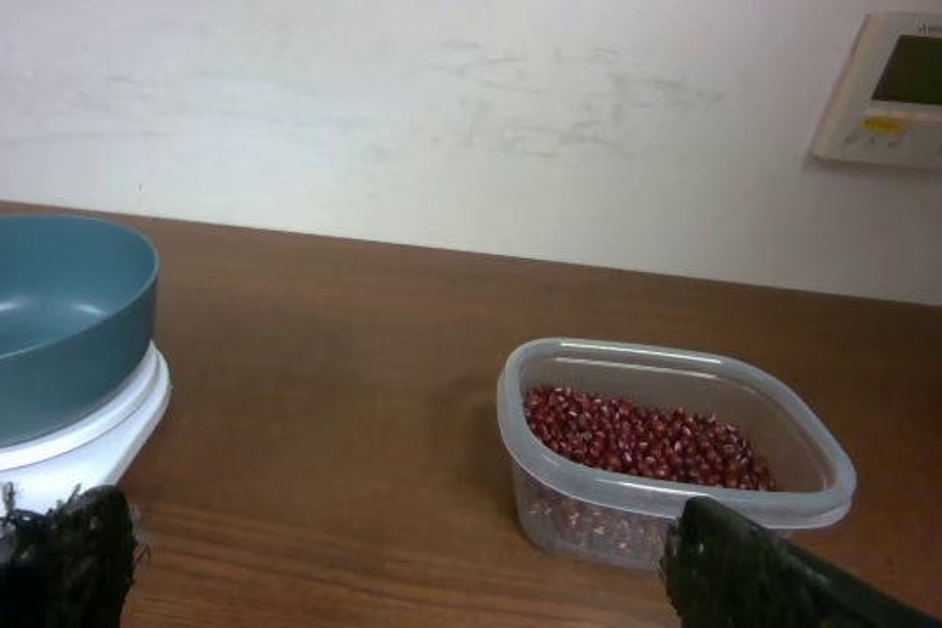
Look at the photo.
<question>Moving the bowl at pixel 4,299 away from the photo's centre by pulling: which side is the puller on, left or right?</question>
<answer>Left.</answer>
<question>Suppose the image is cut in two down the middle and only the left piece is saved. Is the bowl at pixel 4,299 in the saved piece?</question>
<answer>Yes.</answer>
